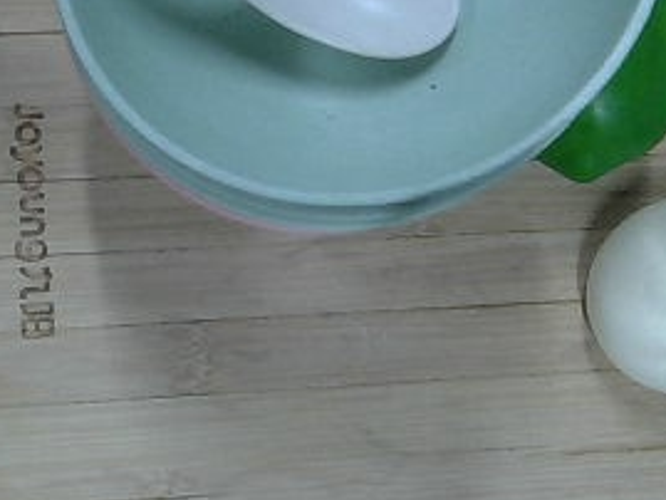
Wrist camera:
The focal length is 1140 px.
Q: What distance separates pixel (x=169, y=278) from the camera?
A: around 0.347 m
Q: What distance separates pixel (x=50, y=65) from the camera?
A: around 0.340 m
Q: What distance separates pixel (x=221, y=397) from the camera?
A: around 0.350 m
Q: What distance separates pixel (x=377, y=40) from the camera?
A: around 0.291 m
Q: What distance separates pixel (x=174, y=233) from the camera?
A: around 0.348 m
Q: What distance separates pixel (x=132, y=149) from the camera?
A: around 0.266 m
